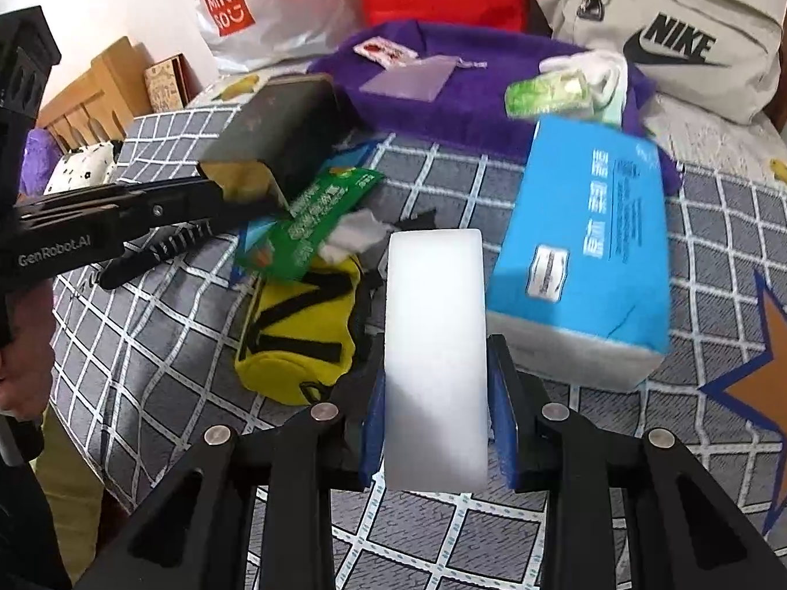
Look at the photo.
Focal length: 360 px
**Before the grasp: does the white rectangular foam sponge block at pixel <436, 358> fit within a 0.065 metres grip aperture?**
yes

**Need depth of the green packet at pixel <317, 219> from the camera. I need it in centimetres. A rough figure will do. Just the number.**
22

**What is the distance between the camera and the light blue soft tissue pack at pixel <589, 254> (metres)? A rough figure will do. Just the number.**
0.15

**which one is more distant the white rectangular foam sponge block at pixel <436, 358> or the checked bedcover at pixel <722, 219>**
checked bedcover

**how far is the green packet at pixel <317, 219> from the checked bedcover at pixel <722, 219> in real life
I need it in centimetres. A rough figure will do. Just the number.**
31

